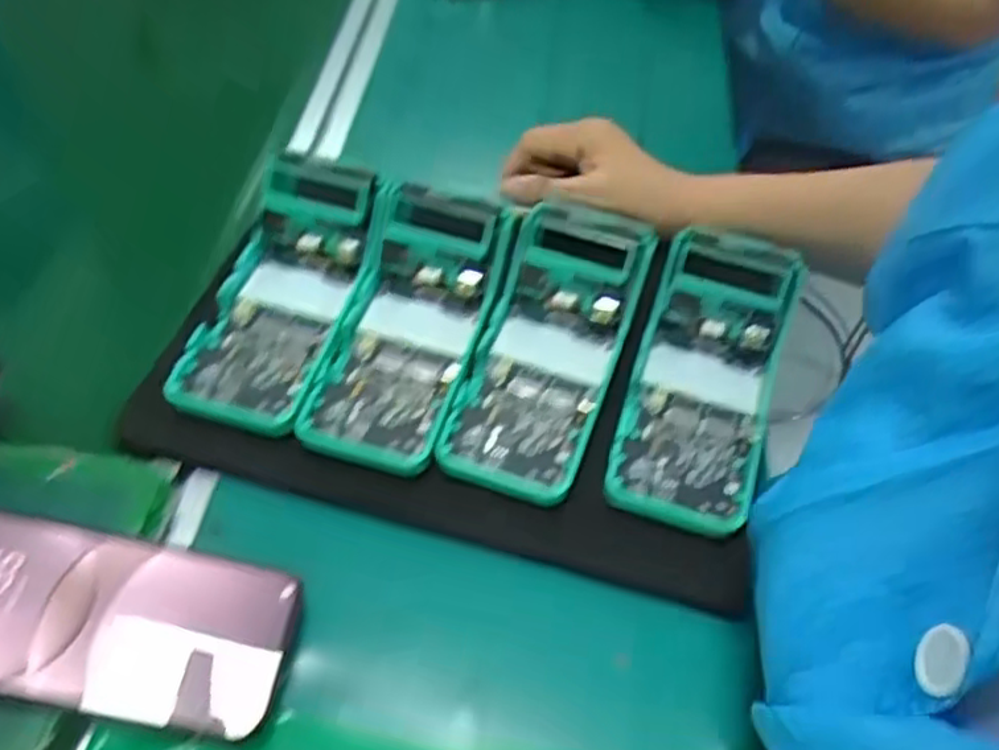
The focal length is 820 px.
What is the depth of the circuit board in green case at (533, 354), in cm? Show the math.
Opposite edges: (597, 210), (495, 490)
Real size ≈ 17.0 cm
Size in pixels = √((597 - 495)² + (490 - 210)²) = 298 px
Distance from the camera = focal length · real size / size in pixels = 820 · 17.0 / 298 = 46.8 cm
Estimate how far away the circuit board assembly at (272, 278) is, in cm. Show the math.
Opposite edges: (345, 166), (221, 423)
Real size ≈ 16.5 cm
Size in pixels = √((345 - 221)² + (423 - 166)²) = 285 px
Distance from the camera = focal length · real size / size in pixels = 820 · 16.5 / 285 = 47.5 cm
